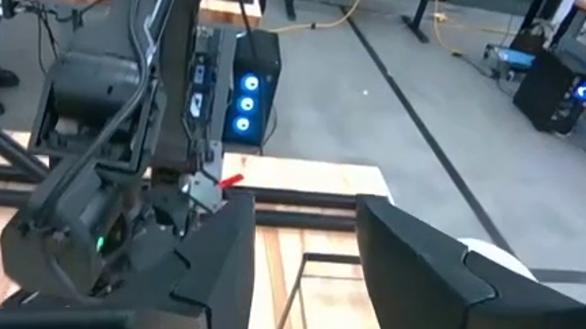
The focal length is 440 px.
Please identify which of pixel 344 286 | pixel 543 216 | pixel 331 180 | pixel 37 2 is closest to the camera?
pixel 344 286

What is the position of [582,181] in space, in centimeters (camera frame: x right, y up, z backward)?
(186.2, -10.6, -292.4)

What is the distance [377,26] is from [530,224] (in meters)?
2.896

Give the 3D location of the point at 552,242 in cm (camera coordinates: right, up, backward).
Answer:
(133.4, -39.9, -235.1)

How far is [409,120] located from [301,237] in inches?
100.62

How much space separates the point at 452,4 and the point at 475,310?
580.0 cm

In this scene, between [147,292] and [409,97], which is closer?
[147,292]

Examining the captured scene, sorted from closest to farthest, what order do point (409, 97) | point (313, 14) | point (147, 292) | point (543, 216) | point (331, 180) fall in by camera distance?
point (147, 292), point (331, 180), point (543, 216), point (409, 97), point (313, 14)

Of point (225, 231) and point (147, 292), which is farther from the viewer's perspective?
point (225, 231)

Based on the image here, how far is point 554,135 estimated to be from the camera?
11.175ft

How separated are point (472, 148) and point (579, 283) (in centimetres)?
106.8

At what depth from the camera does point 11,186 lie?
654 millimetres

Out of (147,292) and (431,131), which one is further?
(431,131)

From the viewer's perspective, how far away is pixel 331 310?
1.452ft

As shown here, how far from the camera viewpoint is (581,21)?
3534mm

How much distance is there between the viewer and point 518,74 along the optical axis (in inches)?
162.65

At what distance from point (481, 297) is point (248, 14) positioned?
5.317 feet

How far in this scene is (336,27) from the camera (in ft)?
14.364

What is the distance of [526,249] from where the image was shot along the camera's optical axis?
2267mm

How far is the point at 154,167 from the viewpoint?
629 millimetres

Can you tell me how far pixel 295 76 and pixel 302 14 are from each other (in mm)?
1502

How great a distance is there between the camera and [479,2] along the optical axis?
16.923ft

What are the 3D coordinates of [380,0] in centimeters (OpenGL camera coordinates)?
(102.1, 193.5, -516.5)
